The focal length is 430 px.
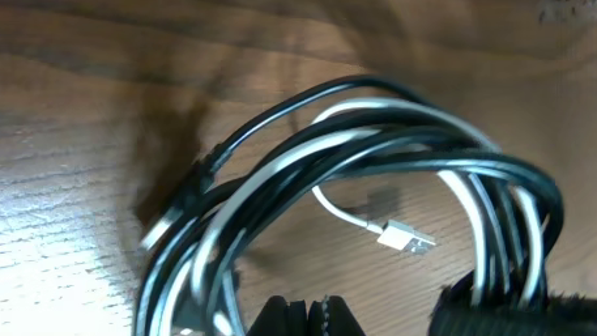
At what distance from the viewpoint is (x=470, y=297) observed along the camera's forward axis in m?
0.144

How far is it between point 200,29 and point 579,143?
311 millimetres

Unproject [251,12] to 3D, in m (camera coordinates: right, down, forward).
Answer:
(-0.017, -0.057, 0.156)

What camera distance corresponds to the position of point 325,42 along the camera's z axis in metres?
0.177

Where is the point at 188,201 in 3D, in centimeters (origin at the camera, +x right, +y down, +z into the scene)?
(-3.9, 1.2, 15.3)

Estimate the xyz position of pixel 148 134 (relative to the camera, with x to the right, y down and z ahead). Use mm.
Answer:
(-51, -12, 146)

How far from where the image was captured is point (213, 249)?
0.115 meters

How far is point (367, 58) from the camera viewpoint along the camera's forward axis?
191mm

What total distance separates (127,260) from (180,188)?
32mm

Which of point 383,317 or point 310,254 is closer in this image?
point 310,254

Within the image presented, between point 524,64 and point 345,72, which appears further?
point 524,64

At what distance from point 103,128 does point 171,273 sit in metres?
0.052

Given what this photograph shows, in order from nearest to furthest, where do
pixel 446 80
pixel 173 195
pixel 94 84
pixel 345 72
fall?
pixel 94 84 → pixel 173 195 → pixel 345 72 → pixel 446 80

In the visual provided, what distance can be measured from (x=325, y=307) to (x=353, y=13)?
13.5cm

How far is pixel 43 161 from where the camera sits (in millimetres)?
131

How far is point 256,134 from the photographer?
0.553 ft

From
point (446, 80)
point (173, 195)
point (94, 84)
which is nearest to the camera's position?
point (94, 84)

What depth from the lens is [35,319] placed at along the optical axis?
0.458ft

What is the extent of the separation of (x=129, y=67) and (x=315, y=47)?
0.074 metres

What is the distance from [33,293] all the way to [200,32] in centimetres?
10.2

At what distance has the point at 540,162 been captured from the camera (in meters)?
0.299

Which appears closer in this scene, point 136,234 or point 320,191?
point 136,234

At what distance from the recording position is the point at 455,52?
8.75 inches
